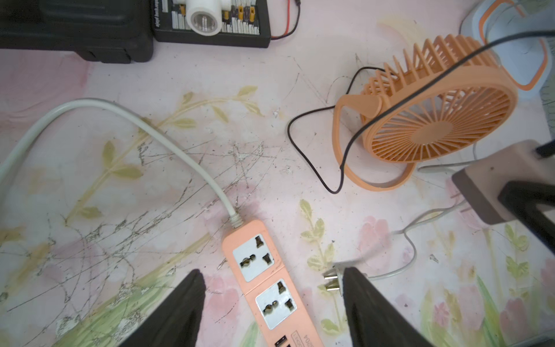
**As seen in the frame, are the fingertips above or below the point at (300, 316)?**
above

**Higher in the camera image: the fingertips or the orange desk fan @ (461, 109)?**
the orange desk fan @ (461, 109)

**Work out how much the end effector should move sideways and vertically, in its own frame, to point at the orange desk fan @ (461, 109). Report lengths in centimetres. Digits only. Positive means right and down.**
17.7, -5.3

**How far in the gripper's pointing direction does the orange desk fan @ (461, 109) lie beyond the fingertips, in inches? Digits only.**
4.9

